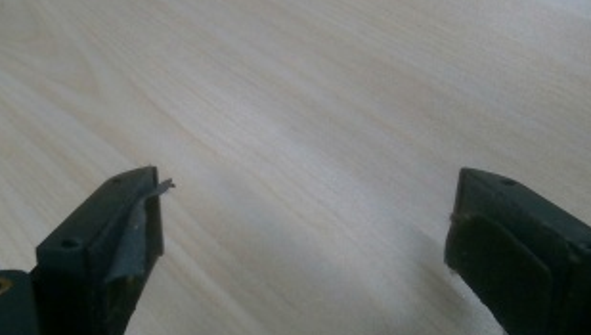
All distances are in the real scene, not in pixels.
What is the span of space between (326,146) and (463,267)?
2.22 inches

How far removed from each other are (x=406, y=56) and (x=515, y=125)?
0.042 metres

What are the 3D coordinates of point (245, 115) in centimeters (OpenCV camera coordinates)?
(-1.7, -1.8, 14.0)

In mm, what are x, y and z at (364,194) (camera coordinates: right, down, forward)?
(20, 8, 125)

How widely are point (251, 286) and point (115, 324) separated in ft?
0.169

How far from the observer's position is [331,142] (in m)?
0.134

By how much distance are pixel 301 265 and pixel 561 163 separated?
0.271 ft

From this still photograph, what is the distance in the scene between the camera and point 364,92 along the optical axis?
0.142 meters

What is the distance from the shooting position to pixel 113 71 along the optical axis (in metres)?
0.153

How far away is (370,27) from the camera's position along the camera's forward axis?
0.155 m

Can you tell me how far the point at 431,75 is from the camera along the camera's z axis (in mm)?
144

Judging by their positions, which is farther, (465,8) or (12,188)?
(465,8)

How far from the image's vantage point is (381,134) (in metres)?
0.134

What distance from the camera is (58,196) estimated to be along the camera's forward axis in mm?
131

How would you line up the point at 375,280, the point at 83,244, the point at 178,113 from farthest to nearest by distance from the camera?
1. the point at 178,113
2. the point at 375,280
3. the point at 83,244

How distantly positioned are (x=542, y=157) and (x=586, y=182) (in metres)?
0.013

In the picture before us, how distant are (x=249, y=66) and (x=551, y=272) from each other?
11.3cm

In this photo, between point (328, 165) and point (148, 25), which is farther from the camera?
point (148, 25)

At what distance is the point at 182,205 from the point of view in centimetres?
12.7

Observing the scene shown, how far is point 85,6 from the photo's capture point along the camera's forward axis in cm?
17.0

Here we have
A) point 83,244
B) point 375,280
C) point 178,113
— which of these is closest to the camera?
point 83,244

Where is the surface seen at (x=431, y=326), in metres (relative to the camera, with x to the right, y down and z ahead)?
(0.035, 0.041, 0.109)

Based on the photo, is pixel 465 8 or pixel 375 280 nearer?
pixel 375 280
